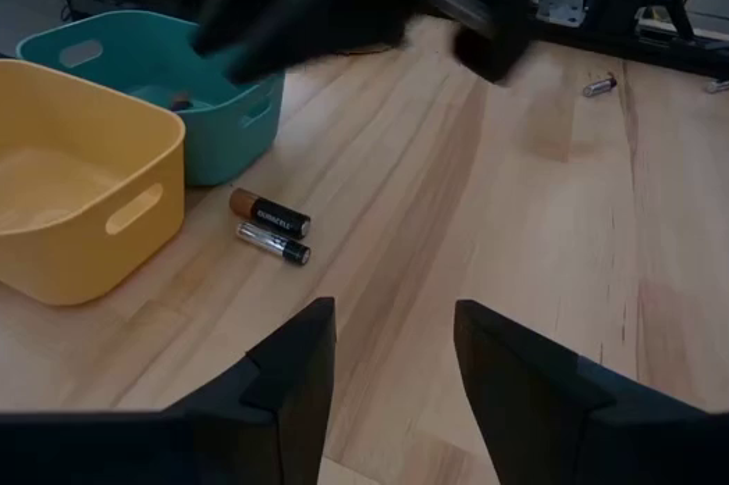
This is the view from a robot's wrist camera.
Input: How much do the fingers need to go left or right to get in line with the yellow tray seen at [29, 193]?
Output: Left by 0.202 m.
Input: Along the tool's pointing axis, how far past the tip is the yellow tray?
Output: ~0.161 m.
